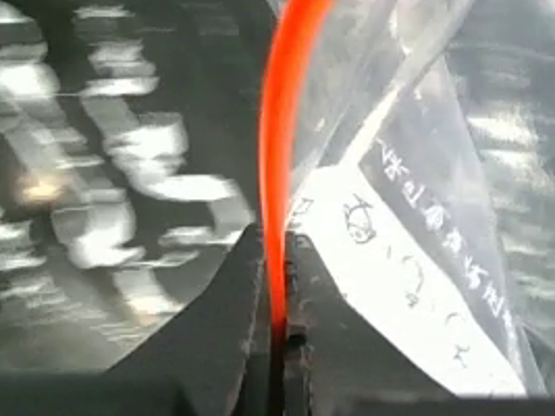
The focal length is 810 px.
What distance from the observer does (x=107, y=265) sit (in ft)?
1.148

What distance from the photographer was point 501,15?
423 mm

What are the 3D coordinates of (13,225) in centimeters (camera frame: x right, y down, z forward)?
(-10.8, 0.7, 33.6)

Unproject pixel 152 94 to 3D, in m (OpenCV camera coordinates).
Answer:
(-0.055, -0.050, 0.355)

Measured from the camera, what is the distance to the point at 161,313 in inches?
14.13

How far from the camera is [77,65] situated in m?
0.343

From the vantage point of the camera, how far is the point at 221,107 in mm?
366

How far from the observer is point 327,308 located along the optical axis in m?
0.101

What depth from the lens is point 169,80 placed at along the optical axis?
14.05 inches

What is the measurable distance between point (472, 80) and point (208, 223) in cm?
15.9

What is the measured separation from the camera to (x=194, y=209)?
363 millimetres

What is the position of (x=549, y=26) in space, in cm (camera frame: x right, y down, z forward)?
(14.9, -9.9, 43.3)

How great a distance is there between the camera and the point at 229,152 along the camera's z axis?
1.207 ft

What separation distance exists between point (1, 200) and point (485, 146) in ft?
0.784
